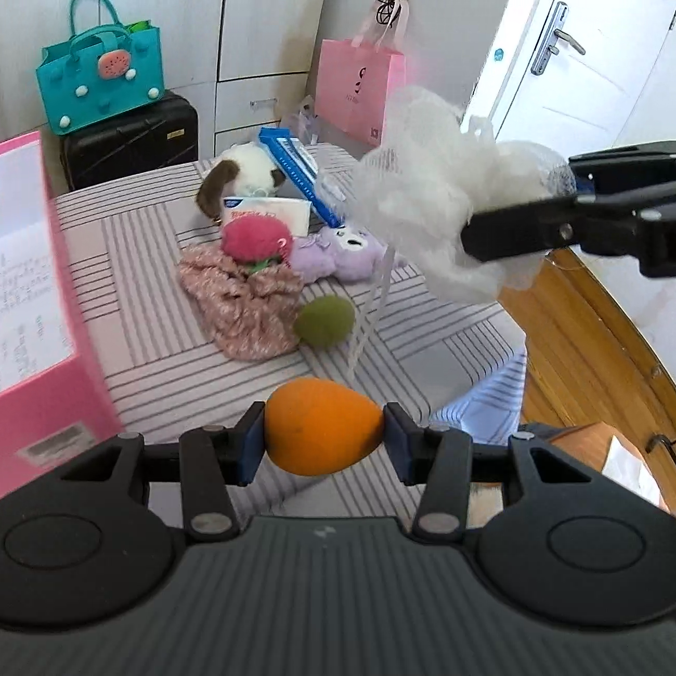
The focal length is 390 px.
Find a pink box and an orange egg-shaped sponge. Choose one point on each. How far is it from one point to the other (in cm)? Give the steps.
Pink box: pixel (7, 395), depth ≈ 13.1 cm
Orange egg-shaped sponge: pixel (321, 426), depth ≈ 13.1 cm
Gap in the image plane ≈ 14.4 cm
Depth gap = 13.1 - 13.1 = 0.0 cm
Distance = √(gap in the image plane² + depth gap²) = √(14.4² + 0.0²) = 14.4 cm
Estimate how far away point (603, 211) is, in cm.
9.5
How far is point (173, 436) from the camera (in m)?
0.25
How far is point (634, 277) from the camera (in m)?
1.27
